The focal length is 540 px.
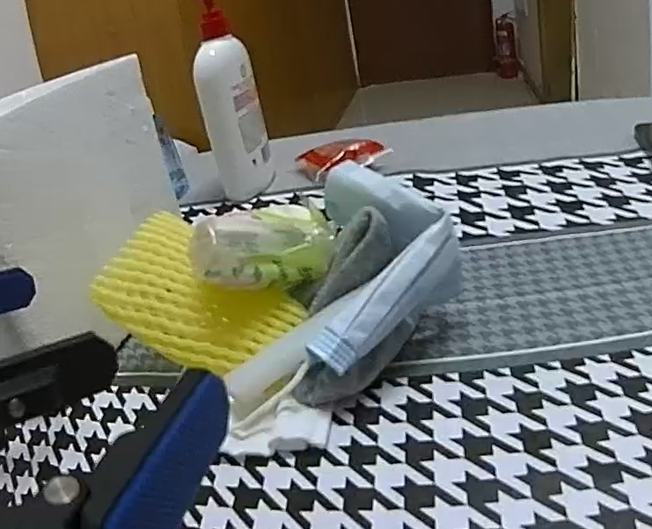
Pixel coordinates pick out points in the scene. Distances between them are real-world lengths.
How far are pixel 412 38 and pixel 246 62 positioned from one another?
3.567 m

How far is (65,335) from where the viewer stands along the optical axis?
288 mm

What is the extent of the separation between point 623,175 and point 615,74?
1.328m

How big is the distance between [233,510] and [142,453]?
143 millimetres

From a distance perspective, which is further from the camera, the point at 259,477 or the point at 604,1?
the point at 604,1

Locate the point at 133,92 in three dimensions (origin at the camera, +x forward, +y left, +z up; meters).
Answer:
(0.365, 0.146, 0.120)

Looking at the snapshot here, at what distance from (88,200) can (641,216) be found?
36.5 cm

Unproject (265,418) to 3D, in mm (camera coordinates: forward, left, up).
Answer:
(243, 30, -71)

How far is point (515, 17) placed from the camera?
10.896ft

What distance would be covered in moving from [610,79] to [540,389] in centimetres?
162.6

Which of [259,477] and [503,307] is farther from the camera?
[503,307]

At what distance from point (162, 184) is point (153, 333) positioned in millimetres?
167

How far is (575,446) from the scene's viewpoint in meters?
0.194

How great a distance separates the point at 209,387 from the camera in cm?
11.2

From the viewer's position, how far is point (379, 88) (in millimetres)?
3801

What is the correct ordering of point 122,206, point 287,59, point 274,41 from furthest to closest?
point 287,59 → point 274,41 → point 122,206

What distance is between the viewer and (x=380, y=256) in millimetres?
262

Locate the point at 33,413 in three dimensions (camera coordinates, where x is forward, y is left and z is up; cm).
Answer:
(13.0, 8.3, -4.2)

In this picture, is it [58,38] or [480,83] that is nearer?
[58,38]

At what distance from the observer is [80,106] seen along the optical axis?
1.018ft

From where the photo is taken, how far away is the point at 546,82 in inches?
103.46

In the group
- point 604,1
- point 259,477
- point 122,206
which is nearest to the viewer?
point 259,477

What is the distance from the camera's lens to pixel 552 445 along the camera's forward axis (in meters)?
0.198
